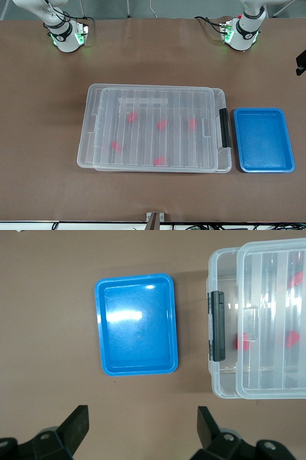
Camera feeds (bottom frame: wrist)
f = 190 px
In the gripper's forward direction, the gap from the tips to the latch located at (218, 326) measures 0.314m.
Measured against the claw, the latch located at (218, 326) lies right.
The up/down offset of the latch located at (218, 326) from the tool axis, in the end effector's frame, is 0.088m up.
